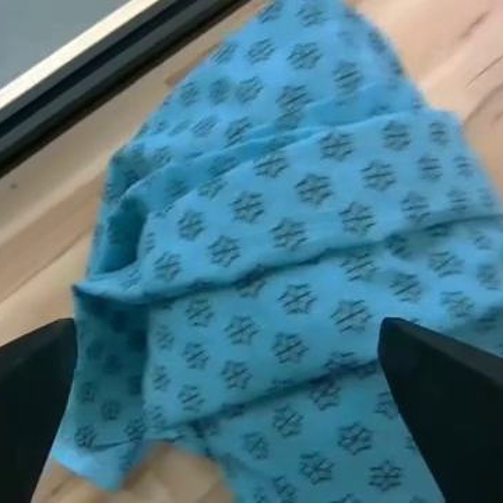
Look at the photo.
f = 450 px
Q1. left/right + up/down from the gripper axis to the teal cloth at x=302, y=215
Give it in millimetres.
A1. right by 23 millimeters, up by 21 millimeters

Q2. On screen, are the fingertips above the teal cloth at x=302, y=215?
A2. no

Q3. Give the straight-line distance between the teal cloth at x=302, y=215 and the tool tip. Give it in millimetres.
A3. 44 millimeters

